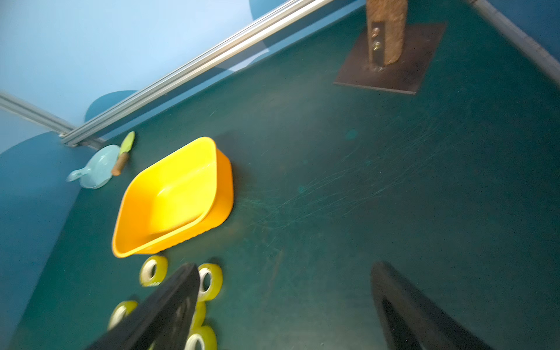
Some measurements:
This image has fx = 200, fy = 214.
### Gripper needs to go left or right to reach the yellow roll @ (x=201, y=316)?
Left.

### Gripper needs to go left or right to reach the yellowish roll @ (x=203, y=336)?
Left.

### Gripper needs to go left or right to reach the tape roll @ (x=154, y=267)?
Left.

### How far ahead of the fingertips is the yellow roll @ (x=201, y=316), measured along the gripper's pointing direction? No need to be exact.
4 inches.

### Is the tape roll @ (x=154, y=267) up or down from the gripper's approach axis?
Down.

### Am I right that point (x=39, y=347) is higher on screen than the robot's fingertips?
No.

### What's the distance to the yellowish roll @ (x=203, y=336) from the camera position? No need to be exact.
11 inches.

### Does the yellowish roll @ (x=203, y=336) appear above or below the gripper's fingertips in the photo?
Below.

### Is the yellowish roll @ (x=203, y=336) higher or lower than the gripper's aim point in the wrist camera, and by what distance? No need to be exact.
Down by 9 inches.

